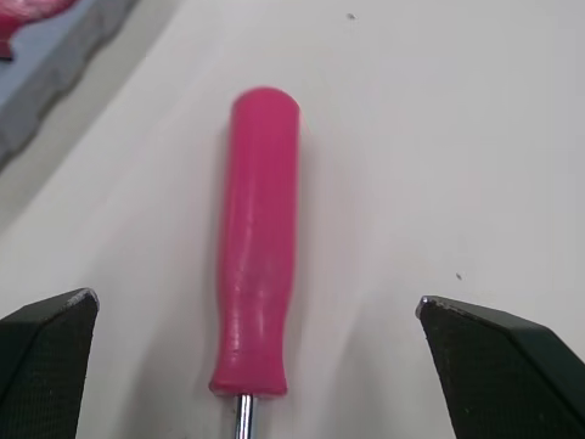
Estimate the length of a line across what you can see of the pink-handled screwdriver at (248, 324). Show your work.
Physical size ≈ 1.5 cm
Endpoints: (221, 323), (282, 327)
Size in the image = √((282 - 221)² + (327 - 323)²) = 61 px
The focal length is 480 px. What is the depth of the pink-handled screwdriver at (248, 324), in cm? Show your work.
Depth = focal length × physical size / size in the image = 480 × 1.5 / 61 = 11.8 cm
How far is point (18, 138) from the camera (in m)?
0.133
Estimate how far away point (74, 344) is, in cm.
8.8
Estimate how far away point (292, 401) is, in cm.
11.9
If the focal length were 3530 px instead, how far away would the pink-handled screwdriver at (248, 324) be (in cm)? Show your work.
Depth = focal length × physical size / size in the image = 3530 × 1.5 / 61 = 86.8 cm
